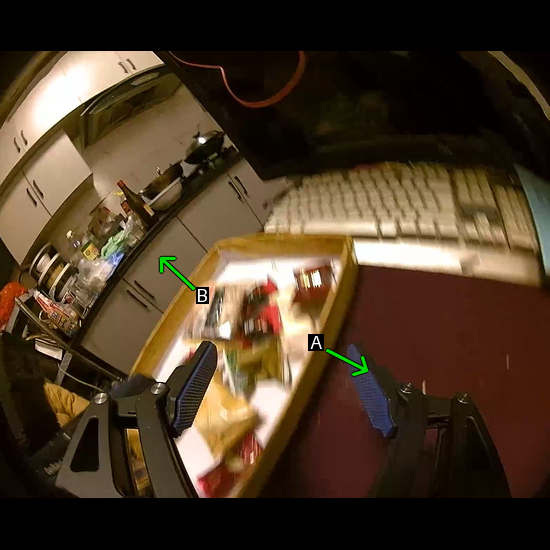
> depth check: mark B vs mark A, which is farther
Mark B
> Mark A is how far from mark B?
About 101.3cm
